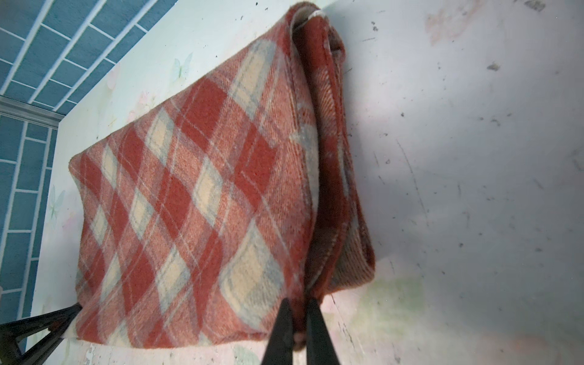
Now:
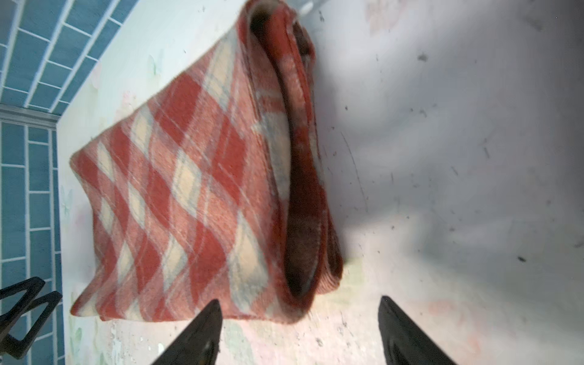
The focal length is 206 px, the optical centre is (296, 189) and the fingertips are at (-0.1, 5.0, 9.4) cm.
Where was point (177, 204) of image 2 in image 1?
[197, 212]
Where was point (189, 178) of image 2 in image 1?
[208, 184]
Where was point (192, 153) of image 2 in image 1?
[216, 160]
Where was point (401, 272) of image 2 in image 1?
[474, 297]
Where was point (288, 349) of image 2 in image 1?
out of view
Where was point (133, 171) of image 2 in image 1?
[143, 176]
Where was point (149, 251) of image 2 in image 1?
[141, 265]
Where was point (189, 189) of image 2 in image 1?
[207, 196]
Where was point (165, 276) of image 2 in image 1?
[161, 294]
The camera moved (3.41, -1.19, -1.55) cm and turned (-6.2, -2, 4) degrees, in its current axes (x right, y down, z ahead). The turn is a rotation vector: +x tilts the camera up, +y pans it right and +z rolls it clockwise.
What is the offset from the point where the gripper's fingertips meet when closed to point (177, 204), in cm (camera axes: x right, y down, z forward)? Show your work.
Same point in image 1: (197, 212)
Lens distortion: small
With the camera's turn undone = (197, 212) rotated by (6.2, 2, -4) degrees = (207, 196)
Disparity in x = 207 − 177 = 30 px
Pixels from centre = 207 − 296 = -89 px
Depth = (focal length × move right − pixels from centre × move ahead) ÷ disparity = (206 × 3.41 − (-89) × (-1.55)) ÷ 30 = (702.46 − 137.95) ÷ 30 = 564.51 ÷ 30 = 18.8 cm
Right of the camera = (x − centre x) × depth ÷ focal length = (177 − 296) × 18.8 ÷ 206 = -10.9 cm
Down from the camera = (y − centre y) × depth ÷ focal length = (204 − 189) × 18.8 ÷ 206 = 1.4 cm
From the fingertips = (right, down, depth) − fingertips = (-10.9, 1.4, 18.8) − (-0.1, 5.0, 9.4) = (-10.8, -3.6, 9.4) cm
Is that point where the fingertips would close? no
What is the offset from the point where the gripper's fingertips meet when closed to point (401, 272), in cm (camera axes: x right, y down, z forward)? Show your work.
Same point in image 1: (474, 297)
Lens distortion: small
With the camera's turn undone = (474, 297) rotated by (6.2, 2, -4) degrees = (485, 260)
Disparity in x = 485 − 401 = 84 px
Pixels from centre = 485 − 296 = 189 px
Depth = (focal length × move right − pixels from centre × move ahead) ÷ disparity = (206 × 3.41 − 189 × (-1.55)) ÷ 84 = (702.46 − (-292.95)) ÷ 84 = 995.41 ÷ 84 = 11.9 cm
Right of the camera ≈ 6.1 cm
Down from the camera ≈ 4.4 cm
From the fingertips = (right, down, depth) − fingertips = (6.1, 4.4, 11.9) − (-0.1, 5.0, 9.4) = (6.2, -0.6, 2.5) cm
Is that point where the fingertips would close? no
